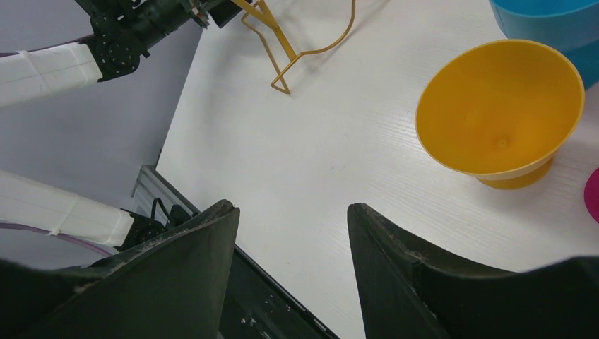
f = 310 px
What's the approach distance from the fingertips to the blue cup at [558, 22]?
9.2 centimeters.

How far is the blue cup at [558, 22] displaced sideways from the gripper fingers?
Right 15.1 centimeters.

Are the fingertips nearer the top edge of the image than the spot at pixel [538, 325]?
Yes.

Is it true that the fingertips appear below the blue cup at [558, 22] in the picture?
Yes.

